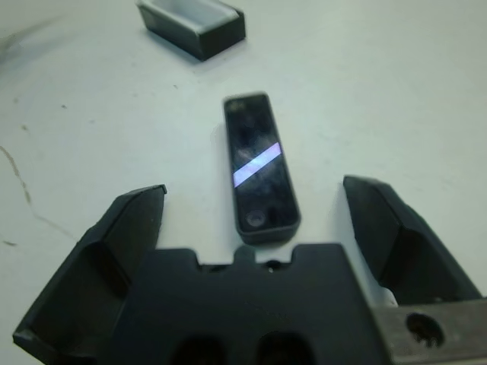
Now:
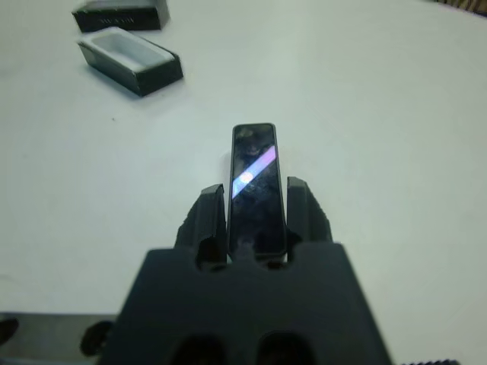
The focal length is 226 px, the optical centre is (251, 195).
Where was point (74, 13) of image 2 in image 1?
out of view
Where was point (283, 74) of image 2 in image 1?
[362, 30]
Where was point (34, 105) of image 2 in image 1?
[98, 71]
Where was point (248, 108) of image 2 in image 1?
[320, 72]
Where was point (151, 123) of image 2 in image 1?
[213, 90]
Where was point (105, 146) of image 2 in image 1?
[168, 114]
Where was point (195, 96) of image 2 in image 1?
[258, 60]
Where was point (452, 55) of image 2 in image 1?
out of view
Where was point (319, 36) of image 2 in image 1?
out of view
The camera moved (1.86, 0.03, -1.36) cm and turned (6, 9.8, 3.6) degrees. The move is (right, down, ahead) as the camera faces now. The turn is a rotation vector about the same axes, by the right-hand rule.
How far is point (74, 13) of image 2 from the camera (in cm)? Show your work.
Match in image 1: out of view, so can't triangulate
Depth: about 27.7 cm
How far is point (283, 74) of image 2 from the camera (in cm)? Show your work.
Match in image 1: (362, 30)
Lens distortion: small
Without the rotation = (362, 30) rotated by (-6, -9.8, -3.6) degrees = (304, 67)
Shift in x = 304 - 283 = 21 px
Pixels from centre = 304 - 251 = 53 px
Depth = (focal length * move right - pixels from centre * move ahead) / shift = (226 * 1.86 - 53 * (-1.36)) / 21 = (420.36 - (-72.08)) / 21 = 492.44 / 21 = 23.4 cm
